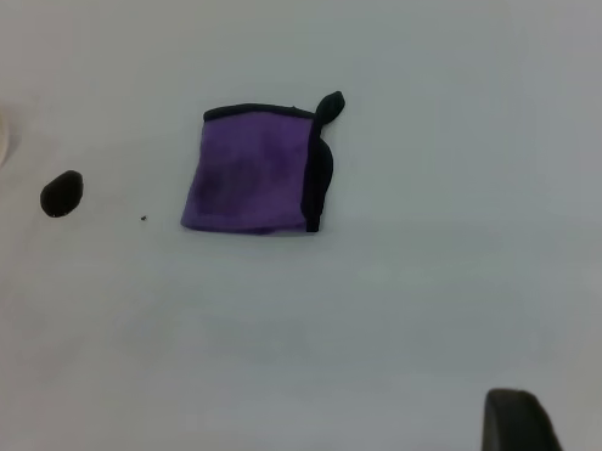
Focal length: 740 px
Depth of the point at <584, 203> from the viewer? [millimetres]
It's about 553 millimetres away.

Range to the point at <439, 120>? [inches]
The camera is 23.9 inches from the point at <439, 120>.

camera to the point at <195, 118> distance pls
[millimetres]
Approximately 640 millimetres.

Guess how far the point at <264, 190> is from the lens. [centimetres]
Looks like 59.5 centimetres.

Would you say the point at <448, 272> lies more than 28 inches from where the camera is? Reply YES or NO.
NO

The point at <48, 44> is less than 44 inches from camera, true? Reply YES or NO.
YES

